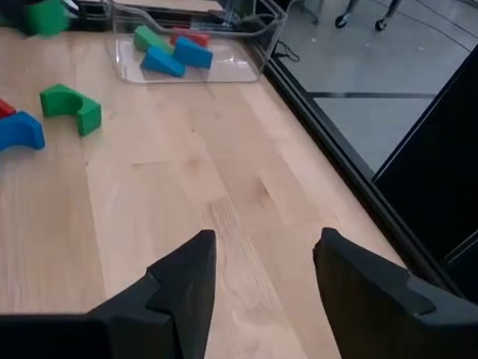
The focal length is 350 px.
* **approach-axis distance from the gripper tips to the blue curved block seen at (x=13, y=131):** 24.2cm.
